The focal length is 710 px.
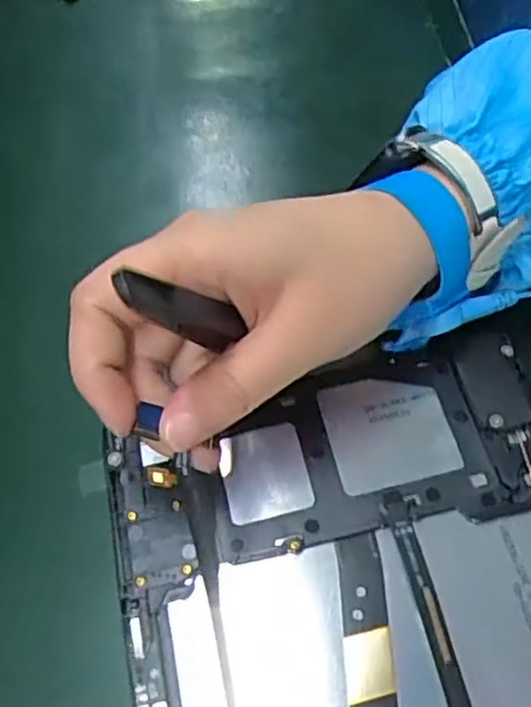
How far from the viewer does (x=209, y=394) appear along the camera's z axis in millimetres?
204

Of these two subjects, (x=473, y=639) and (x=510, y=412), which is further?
(x=510, y=412)

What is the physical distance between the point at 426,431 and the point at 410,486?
21mm

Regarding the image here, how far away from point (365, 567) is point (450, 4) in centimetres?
34.1

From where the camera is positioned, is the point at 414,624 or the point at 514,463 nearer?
the point at 414,624

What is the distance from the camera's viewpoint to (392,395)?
250mm

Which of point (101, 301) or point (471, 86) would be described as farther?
point (471, 86)

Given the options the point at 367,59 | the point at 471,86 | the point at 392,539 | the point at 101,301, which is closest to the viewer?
the point at 101,301

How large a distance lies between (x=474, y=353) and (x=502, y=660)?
0.342 feet

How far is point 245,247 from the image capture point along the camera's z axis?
19.9 cm

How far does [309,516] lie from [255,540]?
19 millimetres

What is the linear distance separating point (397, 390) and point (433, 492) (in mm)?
38

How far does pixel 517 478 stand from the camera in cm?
23.2

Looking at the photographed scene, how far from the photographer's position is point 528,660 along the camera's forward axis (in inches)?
8.08

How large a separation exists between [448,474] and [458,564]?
0.029 meters

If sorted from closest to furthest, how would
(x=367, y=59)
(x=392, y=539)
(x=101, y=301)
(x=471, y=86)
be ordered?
(x=101, y=301)
(x=392, y=539)
(x=471, y=86)
(x=367, y=59)

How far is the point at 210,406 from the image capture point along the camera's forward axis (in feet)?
0.671

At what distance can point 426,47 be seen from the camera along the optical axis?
39.9 centimetres

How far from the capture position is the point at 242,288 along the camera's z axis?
0.202 meters

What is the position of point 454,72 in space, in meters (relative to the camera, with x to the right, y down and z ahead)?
(0.074, -0.110, 0.274)

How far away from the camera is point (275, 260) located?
201 millimetres

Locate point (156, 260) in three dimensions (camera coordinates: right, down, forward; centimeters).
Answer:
(-3.0, -2.6, 20.1)

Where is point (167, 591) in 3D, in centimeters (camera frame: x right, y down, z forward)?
(-3.0, 7.3, 22.2)
